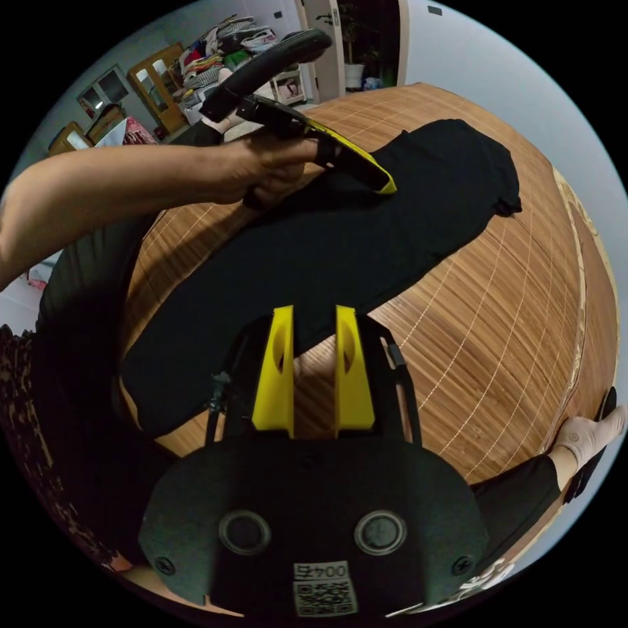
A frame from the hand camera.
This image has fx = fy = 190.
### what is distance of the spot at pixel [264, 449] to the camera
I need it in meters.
0.046m from the camera.

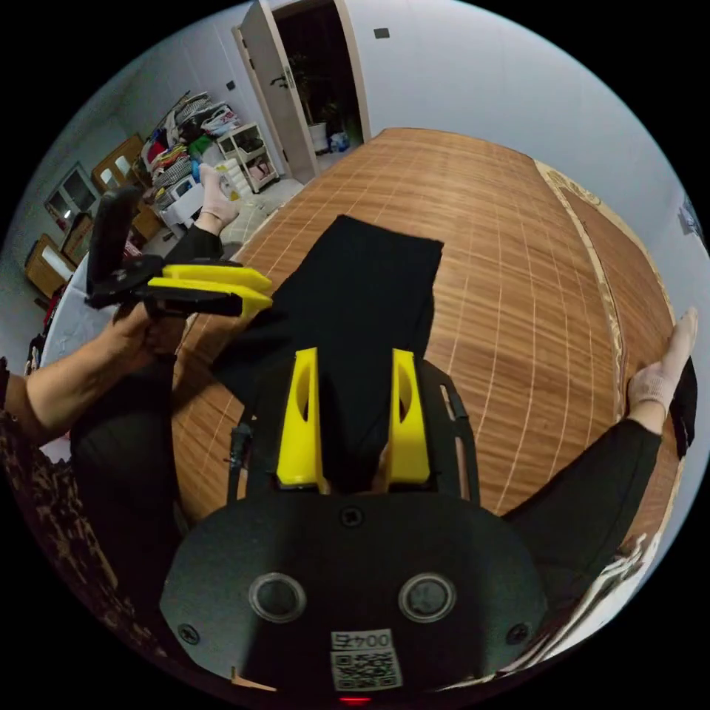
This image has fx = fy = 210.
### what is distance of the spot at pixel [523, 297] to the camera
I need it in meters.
0.246m from the camera.

